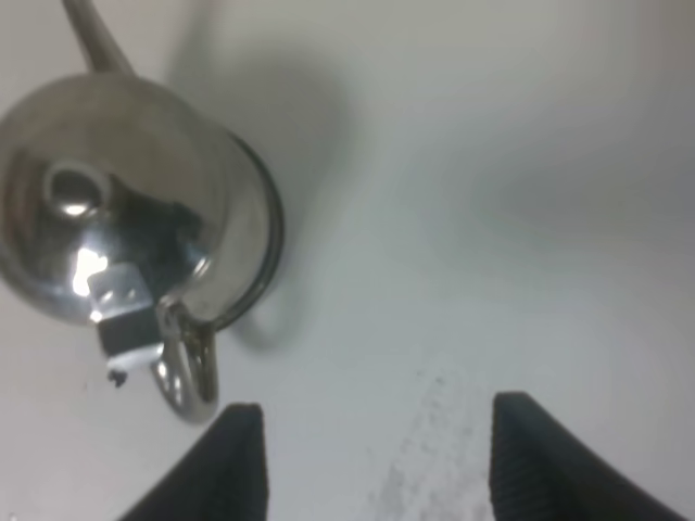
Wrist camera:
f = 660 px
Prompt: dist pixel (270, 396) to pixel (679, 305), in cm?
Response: 18.3 centimeters or so.

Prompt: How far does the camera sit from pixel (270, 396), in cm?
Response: 28.2 centimeters.

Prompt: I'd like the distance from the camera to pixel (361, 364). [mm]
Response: Somewhere near 285 millimeters.

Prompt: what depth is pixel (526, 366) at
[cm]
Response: Maybe 28.9 centimeters.

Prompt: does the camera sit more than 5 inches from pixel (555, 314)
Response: yep

